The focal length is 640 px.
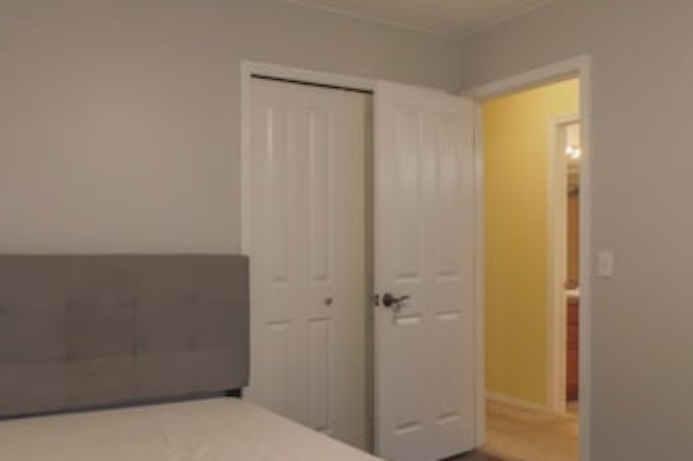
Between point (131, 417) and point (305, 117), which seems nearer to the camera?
point (131, 417)

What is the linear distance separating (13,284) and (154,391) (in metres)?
0.73

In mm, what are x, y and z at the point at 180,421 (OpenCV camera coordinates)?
(-634, 727, 2363)

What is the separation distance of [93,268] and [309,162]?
4.12ft

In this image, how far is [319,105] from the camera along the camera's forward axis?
11.1ft

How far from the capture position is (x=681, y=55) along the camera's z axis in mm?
2825

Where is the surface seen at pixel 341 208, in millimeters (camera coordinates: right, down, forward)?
(-34, -117, 3457)

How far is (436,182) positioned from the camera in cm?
365

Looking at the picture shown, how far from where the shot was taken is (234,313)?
290 centimetres

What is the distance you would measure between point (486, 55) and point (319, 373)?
6.77 feet

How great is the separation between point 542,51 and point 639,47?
549 millimetres

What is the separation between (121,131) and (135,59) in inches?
13.3

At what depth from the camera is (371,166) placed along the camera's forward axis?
356 cm

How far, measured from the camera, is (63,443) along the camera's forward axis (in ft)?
6.80

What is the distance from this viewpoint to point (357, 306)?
3.50 metres

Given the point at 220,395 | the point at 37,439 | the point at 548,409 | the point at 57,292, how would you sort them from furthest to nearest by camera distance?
the point at 548,409
the point at 220,395
the point at 57,292
the point at 37,439

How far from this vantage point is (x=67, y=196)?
2657 mm

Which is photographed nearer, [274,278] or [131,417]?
[131,417]

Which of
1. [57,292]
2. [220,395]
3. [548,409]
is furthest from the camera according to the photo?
[548,409]

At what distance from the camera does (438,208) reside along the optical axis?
12.0ft

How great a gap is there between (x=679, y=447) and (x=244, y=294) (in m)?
2.03

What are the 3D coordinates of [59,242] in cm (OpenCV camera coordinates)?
(-122, 5, 264)
